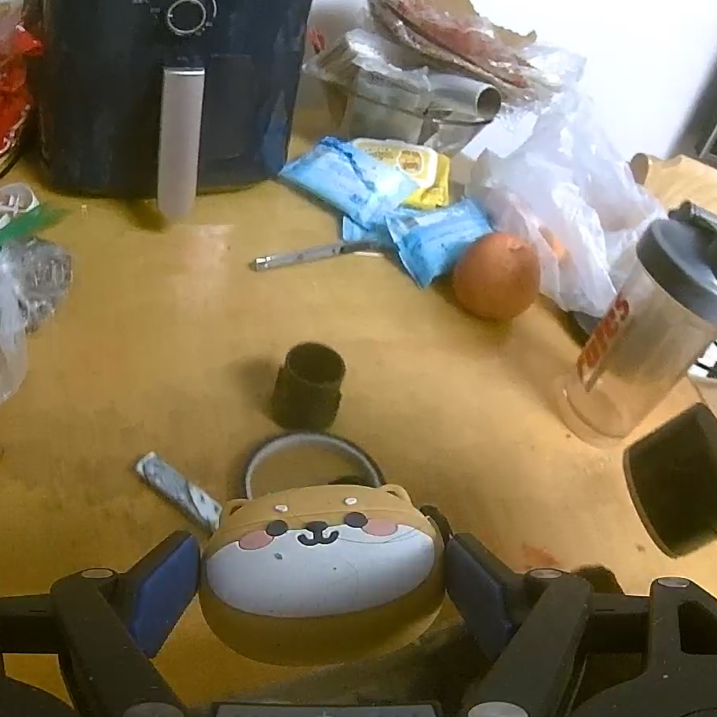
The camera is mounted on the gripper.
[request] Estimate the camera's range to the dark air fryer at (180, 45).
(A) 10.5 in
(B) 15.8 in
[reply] B
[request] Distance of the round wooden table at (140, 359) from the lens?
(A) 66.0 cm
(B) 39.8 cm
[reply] B
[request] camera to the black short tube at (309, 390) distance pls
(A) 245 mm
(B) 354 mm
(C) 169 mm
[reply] B
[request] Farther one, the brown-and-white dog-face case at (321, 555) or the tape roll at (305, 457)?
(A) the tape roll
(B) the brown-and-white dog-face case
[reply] A
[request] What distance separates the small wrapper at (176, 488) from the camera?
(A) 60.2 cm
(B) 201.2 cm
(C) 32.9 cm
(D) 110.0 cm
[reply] C
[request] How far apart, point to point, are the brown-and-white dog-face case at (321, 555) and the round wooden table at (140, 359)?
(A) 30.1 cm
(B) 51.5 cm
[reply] A
